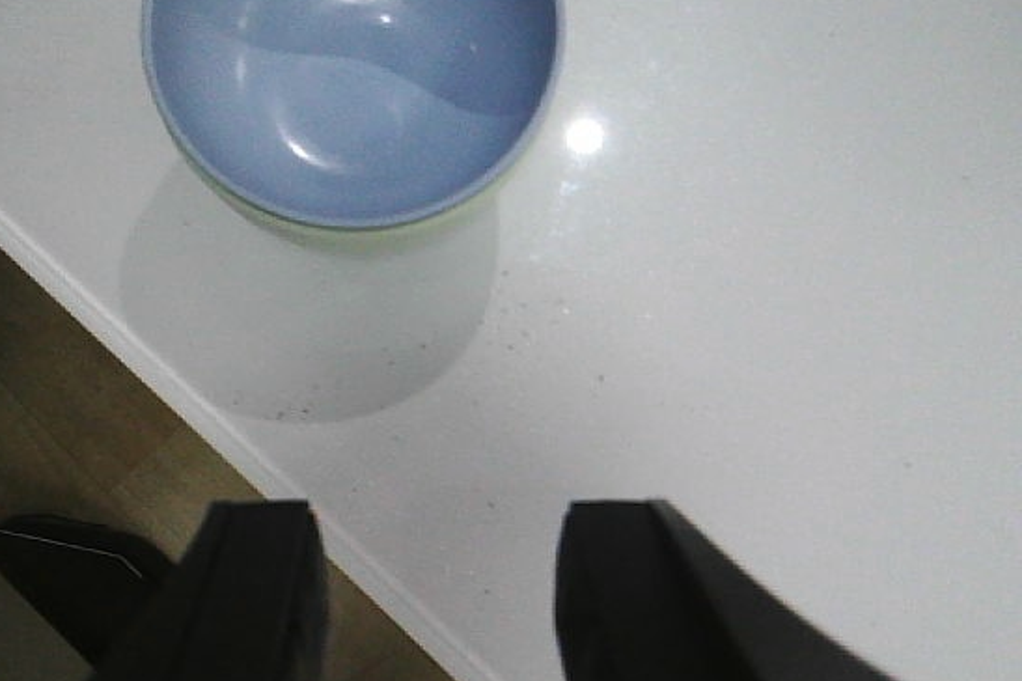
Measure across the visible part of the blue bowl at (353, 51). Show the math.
True size ~ 13.1 cm
Opposite edges: (144, 62), (554, 62)
Size in pixels = 554 - 144 = 410 px
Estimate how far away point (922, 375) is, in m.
0.339
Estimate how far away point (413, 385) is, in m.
0.333
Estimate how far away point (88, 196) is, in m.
0.356
